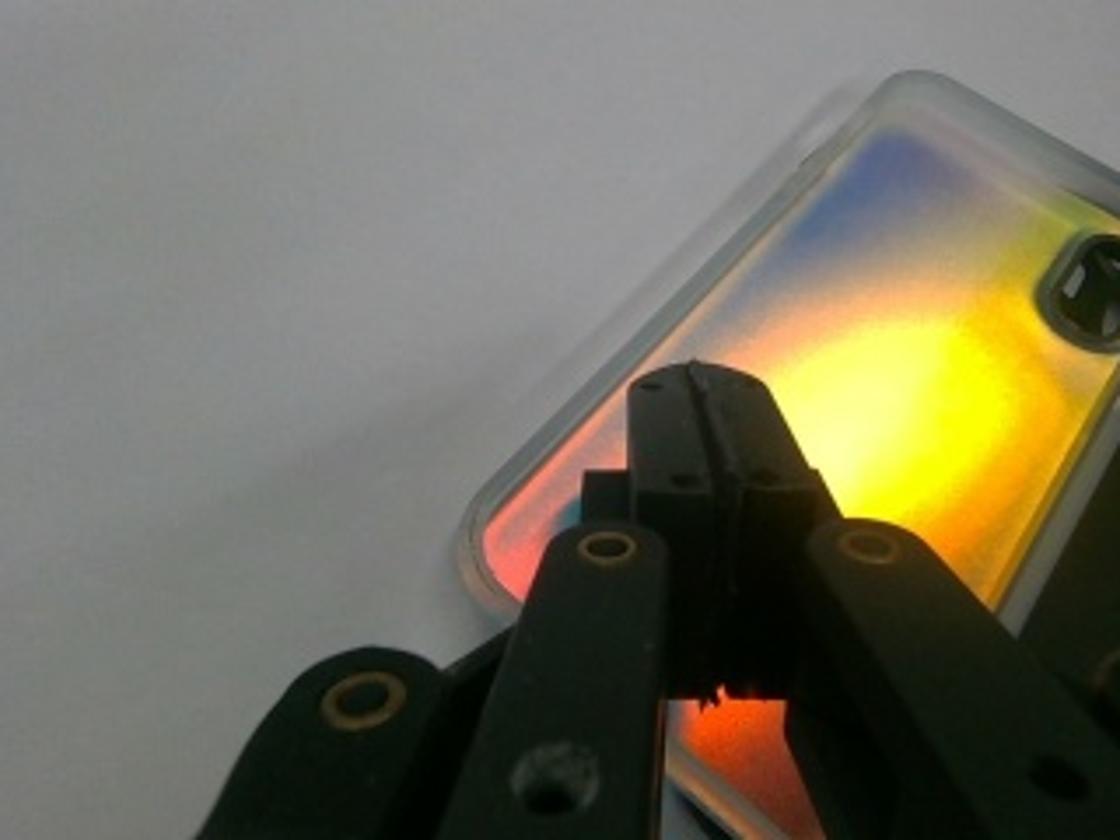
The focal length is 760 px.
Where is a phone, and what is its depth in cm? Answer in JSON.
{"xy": [950, 288], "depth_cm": 16.1}
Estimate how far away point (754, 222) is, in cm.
15.3
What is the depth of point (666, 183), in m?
0.149
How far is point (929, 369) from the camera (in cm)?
15.2
